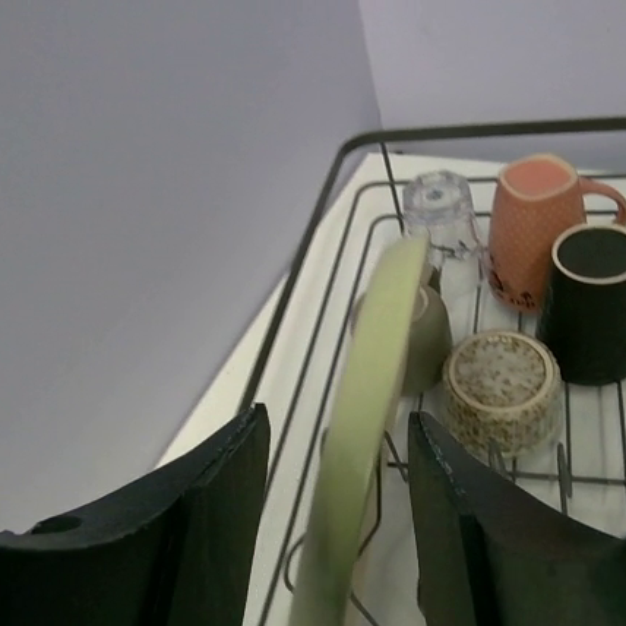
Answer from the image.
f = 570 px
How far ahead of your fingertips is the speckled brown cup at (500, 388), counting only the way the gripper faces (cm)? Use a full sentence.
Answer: The remaining forward travel before the fingers are even with the speckled brown cup at (500, 388) is 10.8 cm.
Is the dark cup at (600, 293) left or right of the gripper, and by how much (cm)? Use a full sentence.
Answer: Centering the tool tip on the dark cup at (600, 293) calls for a sideways translation of 13.3 cm to the right.
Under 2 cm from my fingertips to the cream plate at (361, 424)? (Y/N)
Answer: Y
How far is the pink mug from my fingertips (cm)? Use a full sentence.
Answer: The pink mug is located 24.8 cm from the end effector's fingertips.
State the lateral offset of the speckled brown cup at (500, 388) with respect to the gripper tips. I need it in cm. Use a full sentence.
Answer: The side-to-side move that centers the gripper on the speckled brown cup at (500, 388) is 8.3 cm to the right.
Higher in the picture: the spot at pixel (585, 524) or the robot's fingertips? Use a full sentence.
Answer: In the picture, the robot's fingertips appear higher than the spot at pixel (585, 524).
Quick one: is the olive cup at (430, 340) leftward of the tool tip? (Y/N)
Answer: N
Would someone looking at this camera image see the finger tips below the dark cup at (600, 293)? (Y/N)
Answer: Y.
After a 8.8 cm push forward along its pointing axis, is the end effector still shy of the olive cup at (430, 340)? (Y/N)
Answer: Y
